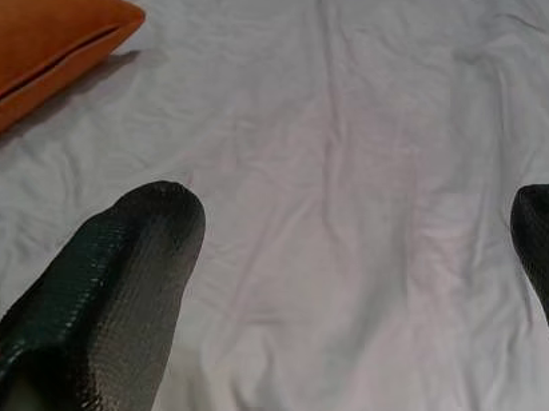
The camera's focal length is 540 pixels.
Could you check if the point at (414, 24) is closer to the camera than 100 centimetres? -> yep
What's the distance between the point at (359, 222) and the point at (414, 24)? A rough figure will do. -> 43 centimetres
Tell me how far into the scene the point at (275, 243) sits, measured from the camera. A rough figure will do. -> 45 centimetres
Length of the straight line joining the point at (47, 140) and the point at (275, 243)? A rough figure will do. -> 31 centimetres
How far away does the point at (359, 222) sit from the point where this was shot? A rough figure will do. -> 47 centimetres
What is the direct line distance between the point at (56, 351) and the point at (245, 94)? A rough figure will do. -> 60 centimetres
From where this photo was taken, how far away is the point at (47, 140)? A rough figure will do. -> 61 centimetres
